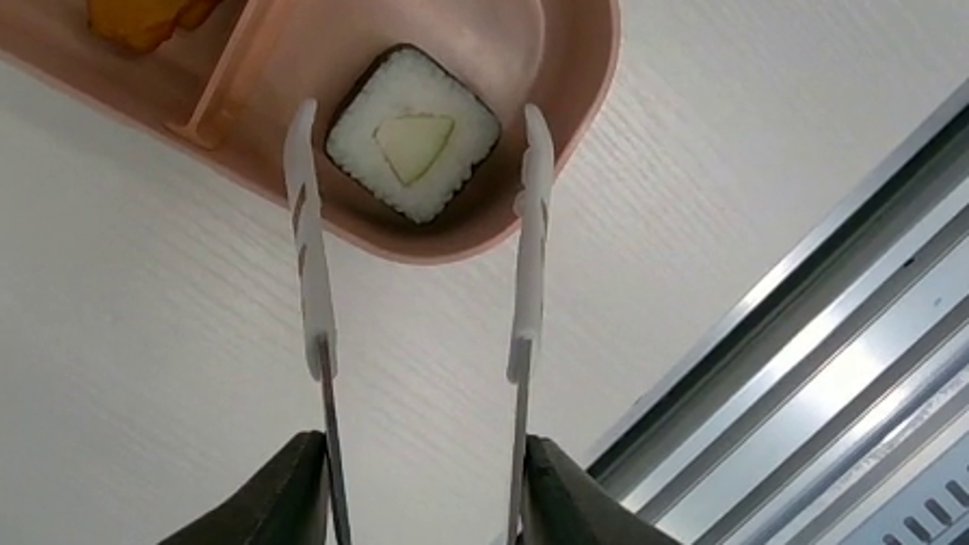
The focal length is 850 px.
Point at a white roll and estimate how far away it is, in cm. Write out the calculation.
Location: (412, 137)
Opposite edges: (355, 88), (467, 181)
Size in pixels = √((467 - 355)² + (181 - 88)²) = 146 px
Physical size ≈ 4.1 cm
Depth = focal length × physical size / size in pixels = 850 × 4.1 / 146 = 23.9 cm
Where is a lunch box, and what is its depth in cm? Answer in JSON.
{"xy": [567, 14], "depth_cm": 24.6}
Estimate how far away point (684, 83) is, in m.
0.273
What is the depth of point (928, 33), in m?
0.275
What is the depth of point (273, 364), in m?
0.292
